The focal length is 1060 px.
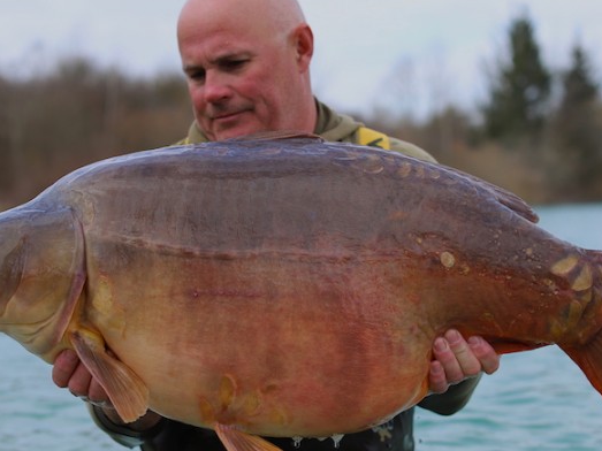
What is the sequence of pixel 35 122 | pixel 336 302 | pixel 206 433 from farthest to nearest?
pixel 35 122
pixel 206 433
pixel 336 302

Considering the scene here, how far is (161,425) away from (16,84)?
137 feet

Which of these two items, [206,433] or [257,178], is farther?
[206,433]

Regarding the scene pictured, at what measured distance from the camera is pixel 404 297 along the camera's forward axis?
3086 millimetres

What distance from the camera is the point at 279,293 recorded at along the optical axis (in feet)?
9.85

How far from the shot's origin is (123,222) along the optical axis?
10.2 ft

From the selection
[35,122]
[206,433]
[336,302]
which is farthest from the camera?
[35,122]

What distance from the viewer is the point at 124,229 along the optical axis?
309 cm

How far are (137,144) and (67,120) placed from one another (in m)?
3.03

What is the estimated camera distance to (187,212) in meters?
3.12

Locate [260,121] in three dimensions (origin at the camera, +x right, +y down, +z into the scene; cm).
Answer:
(-15, -39, 397)

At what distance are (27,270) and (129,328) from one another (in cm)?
34

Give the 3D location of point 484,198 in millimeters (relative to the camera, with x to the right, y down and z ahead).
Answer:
(553, -82, 3189)

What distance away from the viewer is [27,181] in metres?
39.5

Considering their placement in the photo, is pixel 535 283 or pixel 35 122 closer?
pixel 535 283

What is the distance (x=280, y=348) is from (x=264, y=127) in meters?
1.22

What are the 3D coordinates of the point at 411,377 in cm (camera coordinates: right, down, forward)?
(33, 45, 314)

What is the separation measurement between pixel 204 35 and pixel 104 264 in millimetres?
1155

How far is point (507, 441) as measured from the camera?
22.6 feet

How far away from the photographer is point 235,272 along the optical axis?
3.03 meters

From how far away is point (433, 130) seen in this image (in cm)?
5794

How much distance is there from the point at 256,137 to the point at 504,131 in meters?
57.9

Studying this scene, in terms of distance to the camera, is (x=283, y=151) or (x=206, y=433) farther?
(x=206, y=433)
